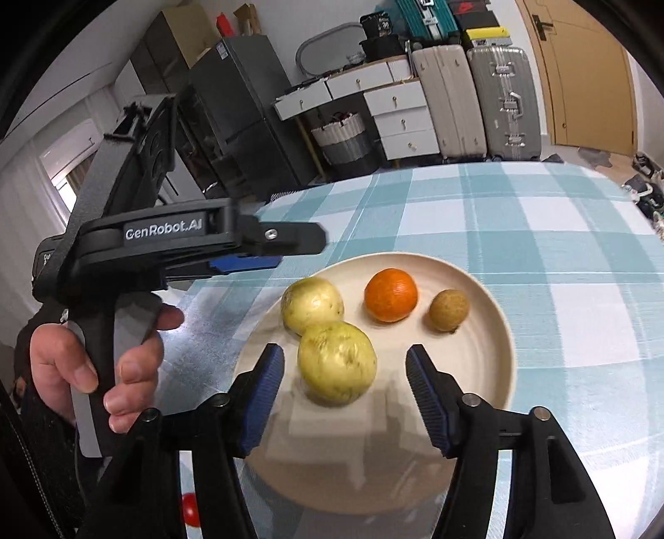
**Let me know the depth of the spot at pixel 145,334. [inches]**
4 in

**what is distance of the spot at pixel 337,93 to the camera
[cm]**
148 cm

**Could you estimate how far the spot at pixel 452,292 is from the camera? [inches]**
6 in

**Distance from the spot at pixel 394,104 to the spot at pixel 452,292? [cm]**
175 cm

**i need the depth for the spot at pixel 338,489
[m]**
0.11 m

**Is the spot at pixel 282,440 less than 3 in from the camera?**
no

